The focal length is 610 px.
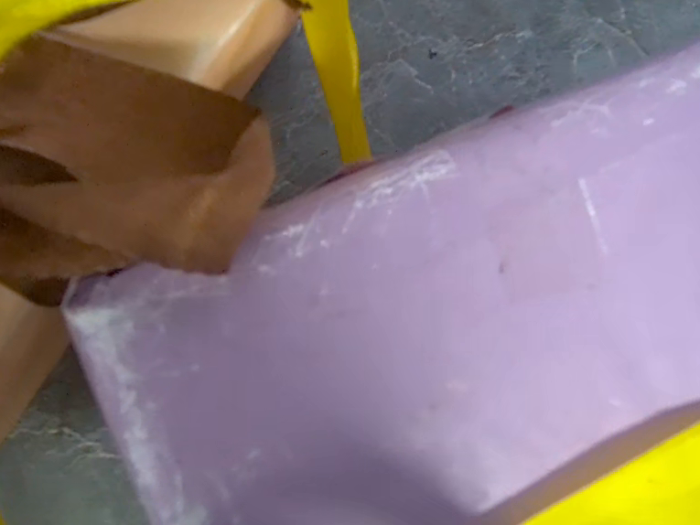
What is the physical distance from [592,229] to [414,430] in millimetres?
40

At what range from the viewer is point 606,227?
9.7 centimetres

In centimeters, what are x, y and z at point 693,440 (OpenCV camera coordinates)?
(5.3, 2.6, 9.5)

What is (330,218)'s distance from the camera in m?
0.088

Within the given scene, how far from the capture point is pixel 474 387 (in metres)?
0.089

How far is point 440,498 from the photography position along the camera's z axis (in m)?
0.086

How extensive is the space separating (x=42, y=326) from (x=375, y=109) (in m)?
0.108

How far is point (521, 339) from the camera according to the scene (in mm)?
92

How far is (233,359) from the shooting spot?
0.272ft

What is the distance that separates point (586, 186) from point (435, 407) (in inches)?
1.58

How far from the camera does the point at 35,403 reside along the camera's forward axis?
0.492 feet

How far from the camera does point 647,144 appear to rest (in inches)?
3.90

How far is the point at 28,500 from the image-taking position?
149mm

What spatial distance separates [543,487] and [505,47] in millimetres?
136

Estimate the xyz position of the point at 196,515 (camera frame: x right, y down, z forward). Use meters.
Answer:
(-0.020, 0.032, 0.081)

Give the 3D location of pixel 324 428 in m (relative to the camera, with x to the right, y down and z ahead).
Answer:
(-0.004, 0.021, 0.084)
